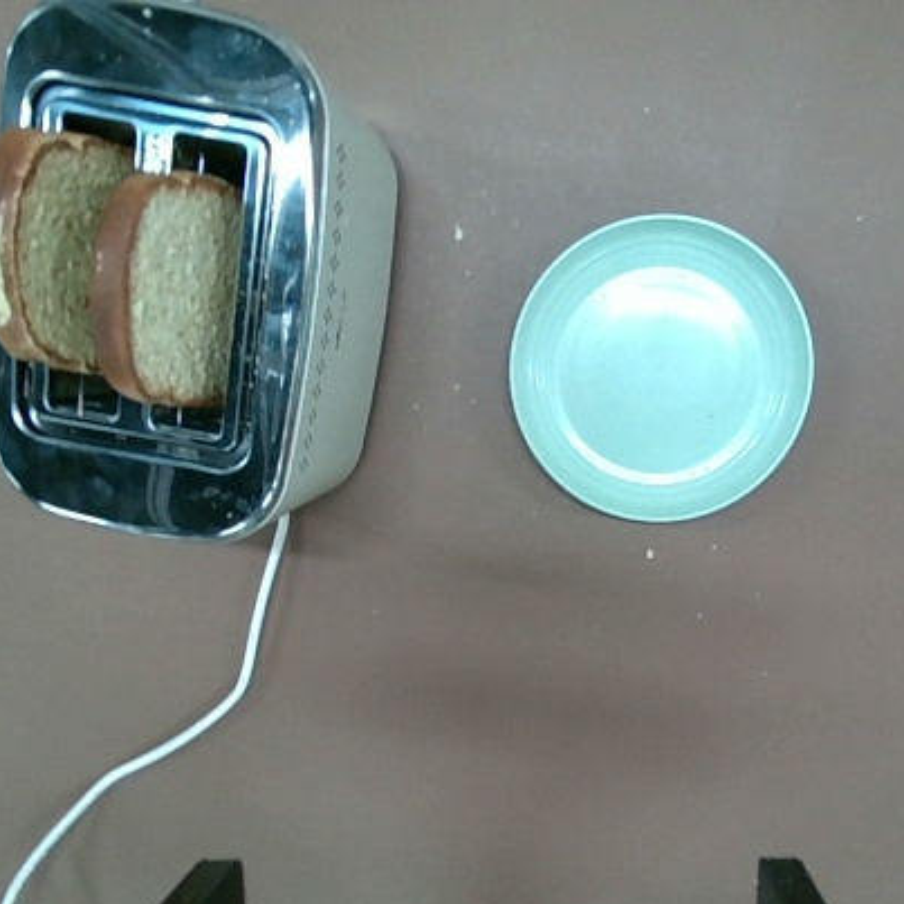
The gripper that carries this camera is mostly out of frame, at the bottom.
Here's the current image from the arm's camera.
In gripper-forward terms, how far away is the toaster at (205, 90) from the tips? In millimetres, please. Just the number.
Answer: 248
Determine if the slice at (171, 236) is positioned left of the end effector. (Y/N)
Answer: Y
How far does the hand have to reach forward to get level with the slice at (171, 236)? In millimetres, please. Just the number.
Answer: 236
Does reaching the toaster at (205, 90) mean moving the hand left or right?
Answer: left
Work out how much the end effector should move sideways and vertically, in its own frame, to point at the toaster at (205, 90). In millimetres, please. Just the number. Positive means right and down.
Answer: [-150, -248]
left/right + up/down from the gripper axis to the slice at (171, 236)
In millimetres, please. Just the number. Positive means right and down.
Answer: [-162, -181]
